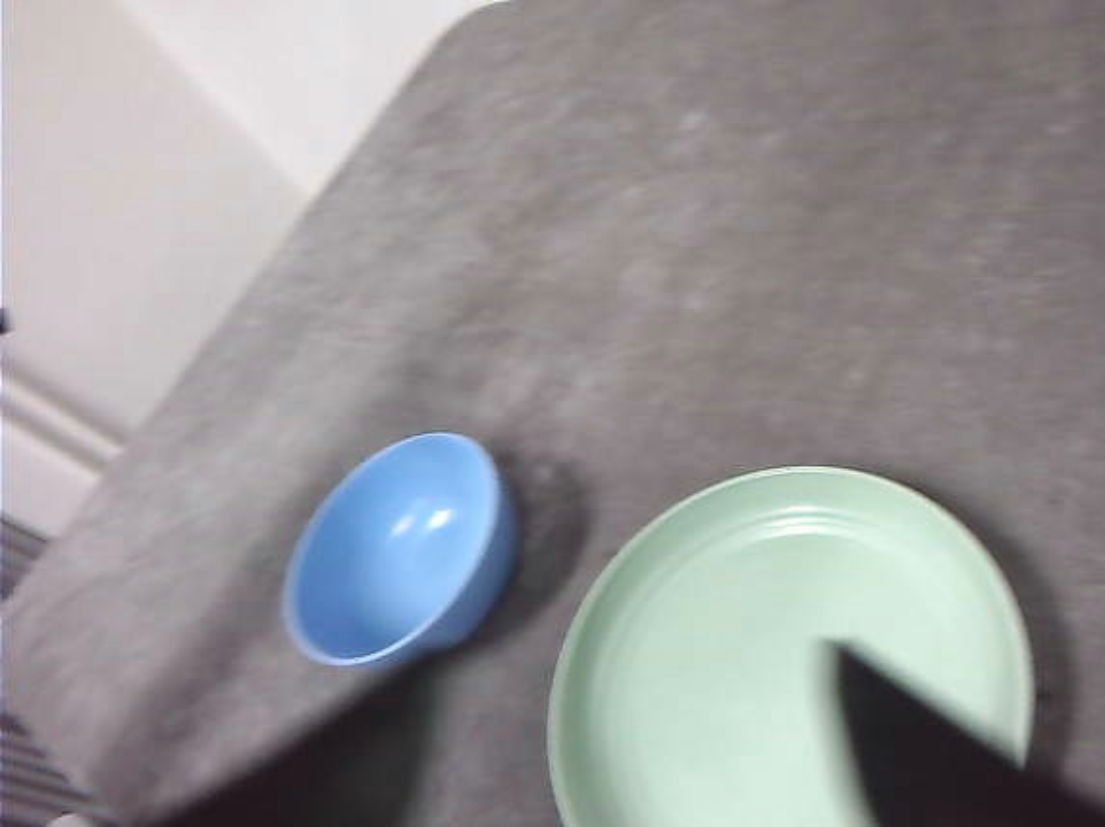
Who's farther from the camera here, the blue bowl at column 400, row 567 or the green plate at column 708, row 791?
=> blue bowl
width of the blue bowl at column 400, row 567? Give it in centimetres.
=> 13.6
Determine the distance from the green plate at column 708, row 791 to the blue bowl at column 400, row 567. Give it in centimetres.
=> 24.0
